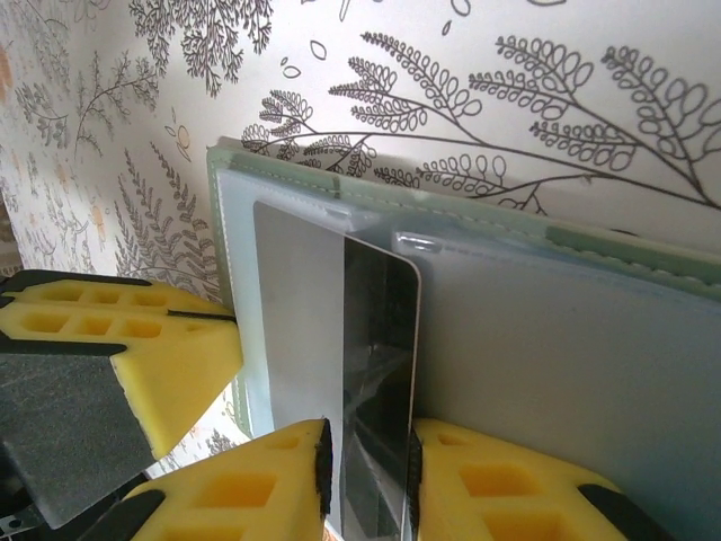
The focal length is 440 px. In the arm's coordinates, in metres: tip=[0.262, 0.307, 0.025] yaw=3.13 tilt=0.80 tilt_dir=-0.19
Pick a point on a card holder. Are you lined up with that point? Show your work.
Card holder: at (496, 214)
Going straight down, the gripper lands at: (371, 436)
Offset right in the picture: about 0.019 m
Offset up in the picture: about 0.048 m
Picture right, in the arm's axes = (cos(yaw), sin(yaw)) = (cos(3.13), sin(3.13)) = (-1.000, 0.012)
Picture up, in the arm's axes = (-sin(yaw), cos(yaw)) = (-0.012, -1.000)
Move = offset right * picture right + offset up * picture up = 0.019 * (-1.000, 0.012) + 0.048 * (-0.012, -1.000) = (-0.020, -0.048) m
Target = tip + move = (0.262, 0.307) + (-0.020, -0.048) = (0.242, 0.259) m
Length of the move = sqrt((-0.020)^2 + (-0.048)^2) = 0.052 m
Lined up (within 0.02 m)? 0.052 >= 0.02, so no
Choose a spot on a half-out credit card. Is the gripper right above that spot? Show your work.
Half-out credit card: at (377, 338)
Going straight down, the gripper lands at: (371, 436)
Offset right in the picture: about 0.001 m
Offset up in the picture: about 0.023 m
Picture right, in the arm's axes = (cos(yaw), sin(yaw)) = (cos(3.13), sin(3.13)) = (-1.000, 0.012)
Picture up, in the arm's axes = (-sin(yaw), cos(yaw)) = (-0.012, -1.000)
Move = offset right * picture right + offset up * picture up = 0.001 * (-1.000, 0.012) + 0.023 * (-0.012, -1.000) = (-0.001, -0.023) m
Target = tip + move = (0.262, 0.307) + (-0.001, -0.023) = (0.261, 0.284) m
Length of the move = sqrt((-0.001)^2 + (-0.023)^2) = 0.023 m
Lined up (within 0.02 m)? 0.023 >= 0.02, so no
